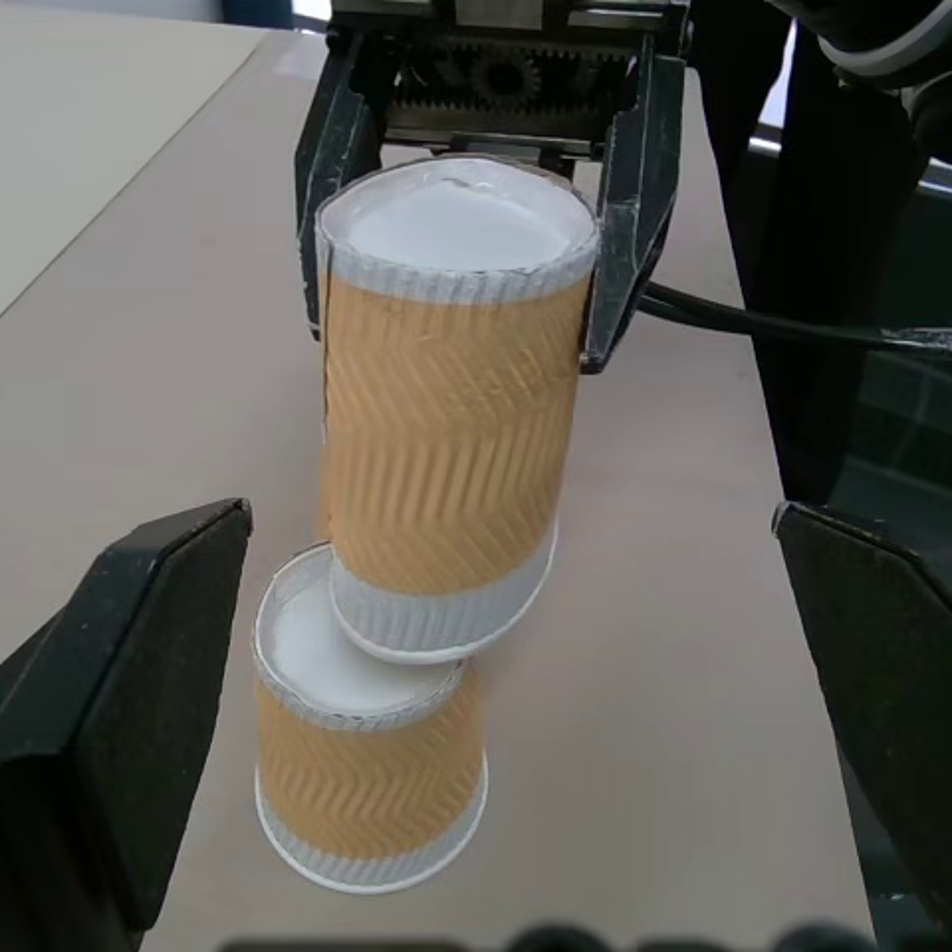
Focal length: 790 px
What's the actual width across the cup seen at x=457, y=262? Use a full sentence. In reality, the cup seen at x=457, y=262 is 4.5cm wide.
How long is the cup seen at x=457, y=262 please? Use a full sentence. In real life, the cup seen at x=457, y=262 is about 9.7cm long.
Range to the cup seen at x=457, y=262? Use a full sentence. The distance between the camera and the cup seen at x=457, y=262 comes out to 12.7cm.
